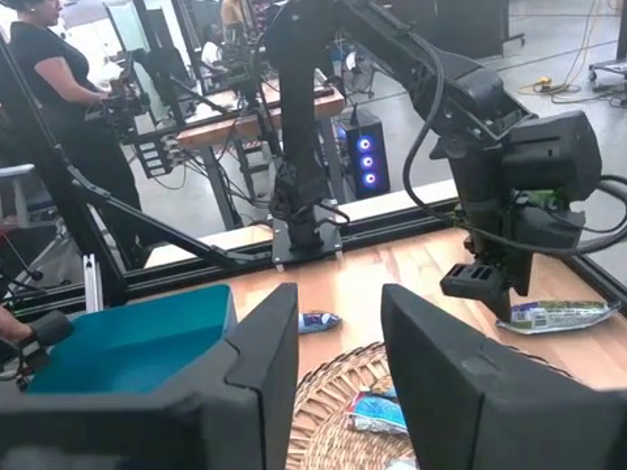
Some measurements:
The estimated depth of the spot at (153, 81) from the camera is 6.3 ft.
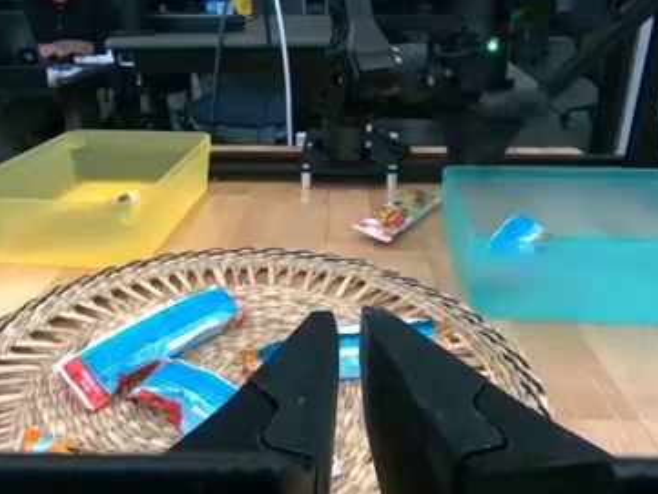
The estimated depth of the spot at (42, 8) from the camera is 7.1 ft.
